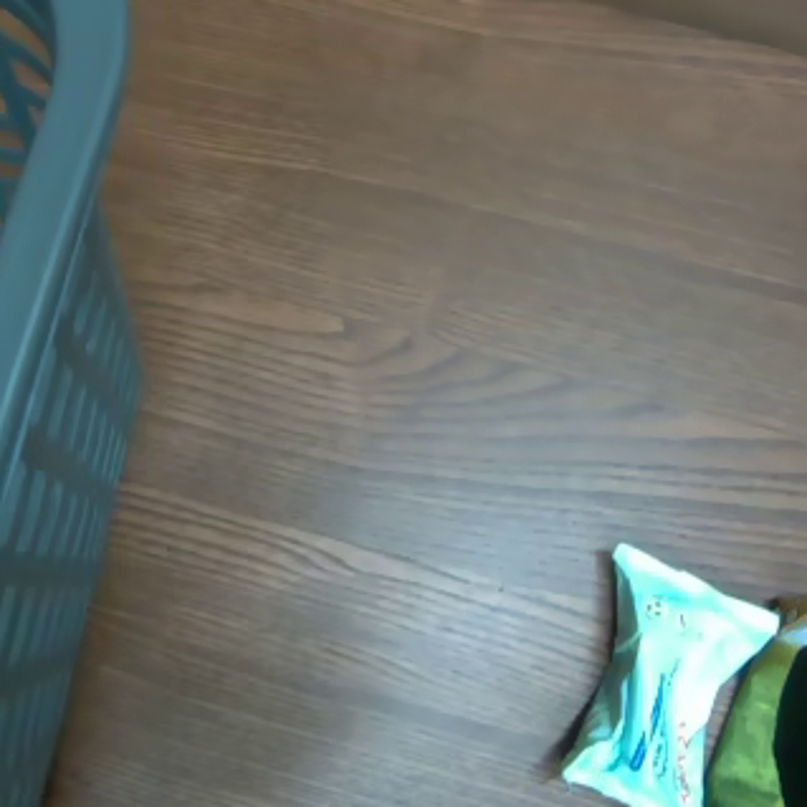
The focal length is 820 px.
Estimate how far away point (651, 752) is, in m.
0.389
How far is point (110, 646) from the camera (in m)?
0.428
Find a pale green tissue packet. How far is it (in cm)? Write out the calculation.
Position in the image: (691, 631)
Edge pixels: (622, 801), (699, 581)
Size in the image = √((699 - 622)² + (801 - 581)²) = 233 px
Actual size ≈ 11.5 cm
Depth = focal length · actual size / size in the image = 820 · 11.5 / 233 = 40.5 cm
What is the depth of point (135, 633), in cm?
43.0
